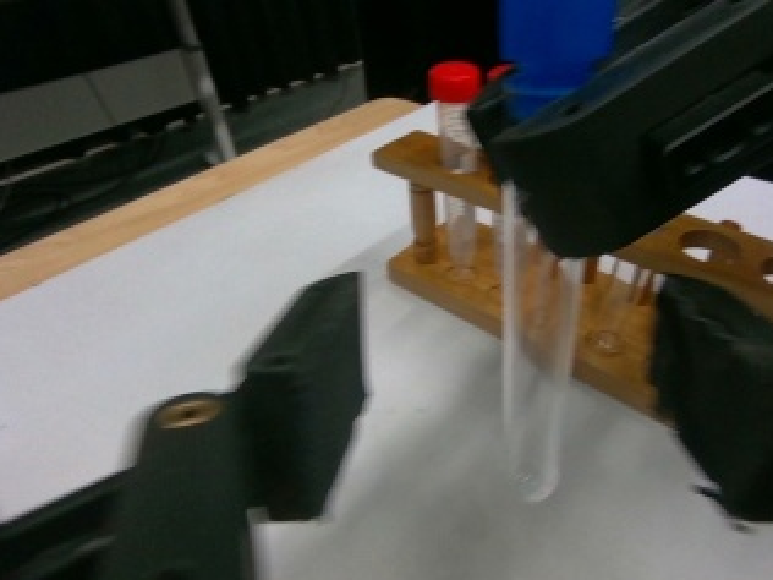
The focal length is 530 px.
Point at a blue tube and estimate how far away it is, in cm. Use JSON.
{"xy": [556, 30], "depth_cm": 7.4}
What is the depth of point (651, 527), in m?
0.206
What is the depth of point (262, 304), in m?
0.313
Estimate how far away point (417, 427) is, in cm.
24.5
